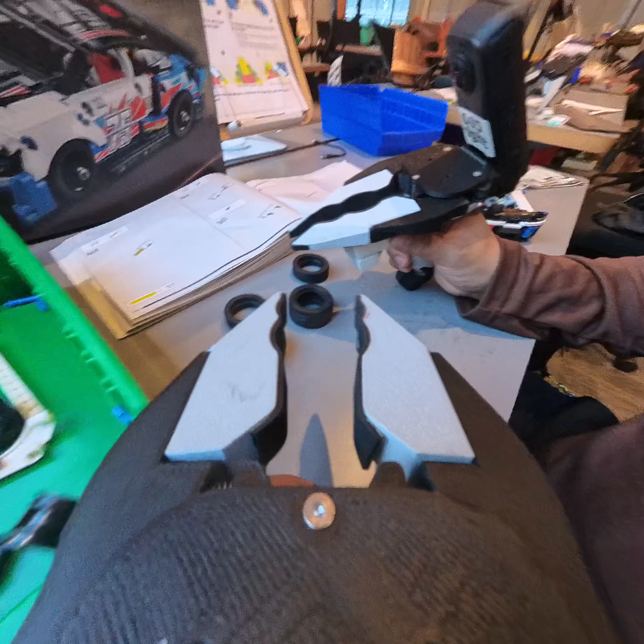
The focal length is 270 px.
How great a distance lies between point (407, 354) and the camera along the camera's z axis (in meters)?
0.09

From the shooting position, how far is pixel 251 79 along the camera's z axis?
51.5cm

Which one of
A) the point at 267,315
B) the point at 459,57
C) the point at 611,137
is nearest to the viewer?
the point at 267,315

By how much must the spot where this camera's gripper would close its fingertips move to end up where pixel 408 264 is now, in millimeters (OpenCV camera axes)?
(86, -42, 115)

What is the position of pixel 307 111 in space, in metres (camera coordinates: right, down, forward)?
(-0.033, -0.485, 0.623)

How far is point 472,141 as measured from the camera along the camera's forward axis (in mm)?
209

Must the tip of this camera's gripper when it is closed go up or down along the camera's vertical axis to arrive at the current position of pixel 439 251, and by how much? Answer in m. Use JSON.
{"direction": "up", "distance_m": 0.048}

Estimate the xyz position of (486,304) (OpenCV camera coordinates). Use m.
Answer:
(0.158, -0.017, 0.260)

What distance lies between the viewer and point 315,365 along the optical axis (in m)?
0.23

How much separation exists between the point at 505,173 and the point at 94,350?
0.921 ft

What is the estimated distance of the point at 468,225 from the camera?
0.768ft

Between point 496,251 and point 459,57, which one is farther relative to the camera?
point 496,251

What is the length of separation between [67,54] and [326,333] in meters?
0.38

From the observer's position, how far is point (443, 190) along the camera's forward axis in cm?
20.1

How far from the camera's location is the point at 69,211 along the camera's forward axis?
0.33 meters

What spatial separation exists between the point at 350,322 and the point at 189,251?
19.6 centimetres

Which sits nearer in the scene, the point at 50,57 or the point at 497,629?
the point at 497,629

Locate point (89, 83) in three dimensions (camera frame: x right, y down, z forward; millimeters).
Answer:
(-249, -256, 290)

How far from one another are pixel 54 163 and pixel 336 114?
663mm

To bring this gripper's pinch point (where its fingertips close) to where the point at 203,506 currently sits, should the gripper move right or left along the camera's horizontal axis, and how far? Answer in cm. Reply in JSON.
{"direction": "left", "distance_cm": 2.2}

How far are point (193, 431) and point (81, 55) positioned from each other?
422 millimetres

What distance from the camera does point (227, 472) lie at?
0.212 feet

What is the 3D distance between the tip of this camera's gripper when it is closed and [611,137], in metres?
0.87

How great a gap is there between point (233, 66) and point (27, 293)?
0.51 metres

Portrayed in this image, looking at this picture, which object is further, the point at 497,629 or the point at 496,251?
the point at 496,251

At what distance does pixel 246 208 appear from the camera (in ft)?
1.13

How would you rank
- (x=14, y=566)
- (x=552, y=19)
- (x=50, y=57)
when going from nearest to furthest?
(x=14, y=566)
(x=50, y=57)
(x=552, y=19)
